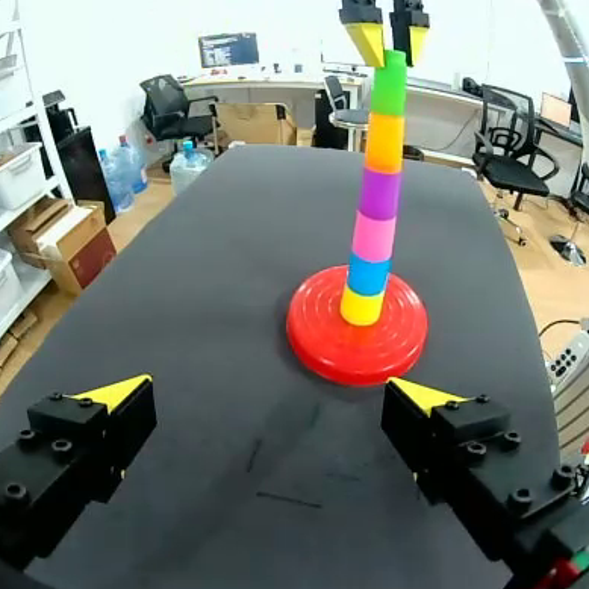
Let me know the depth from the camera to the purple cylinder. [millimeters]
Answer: 268 mm
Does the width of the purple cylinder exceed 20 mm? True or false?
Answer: True
